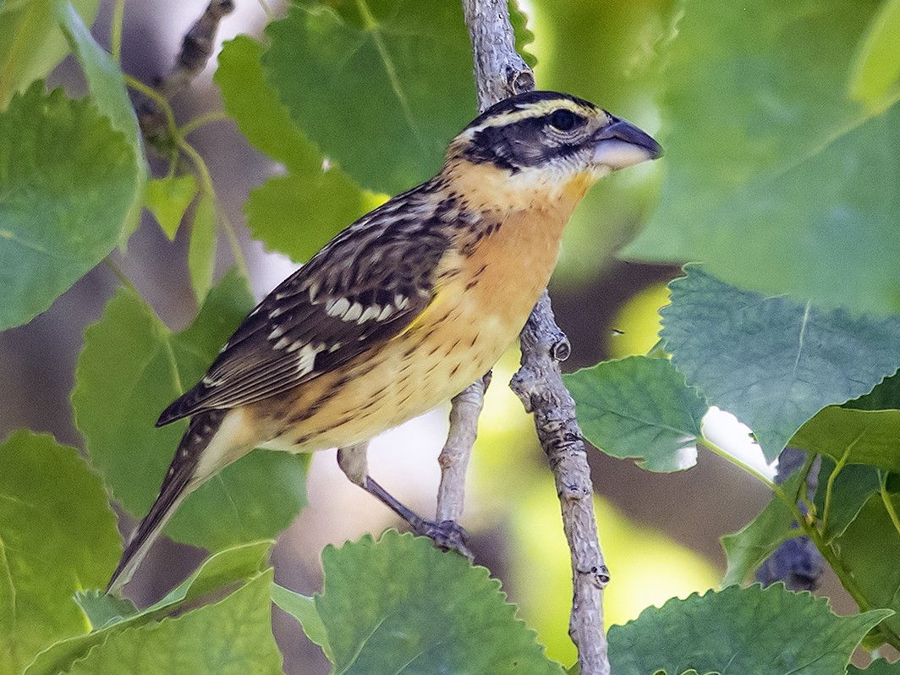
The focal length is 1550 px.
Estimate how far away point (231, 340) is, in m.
0.391
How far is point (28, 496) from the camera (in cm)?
36.0
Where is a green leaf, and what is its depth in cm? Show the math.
Pixel: (137, 402)
Opposite edges: (107, 304), (248, 539)
Apparent span = √((248 − 107)² + (539 − 304)²) = 274 px
True span ≈ 6.7 cm
Depth = focal length × true span / apparent span = 1550 × 6.7 / 274 = 37.9 cm
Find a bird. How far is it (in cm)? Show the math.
Pixel: (399, 303)
Opposite edges: (107, 586), (620, 117)
Apparent span = √((620 − 107)² + (586 − 117)²) = 695 px
True span ≈ 17.3 cm
Depth = focal length × true span / apparent span = 1550 × 17.3 / 695 = 38.6 cm
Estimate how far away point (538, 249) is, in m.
0.385
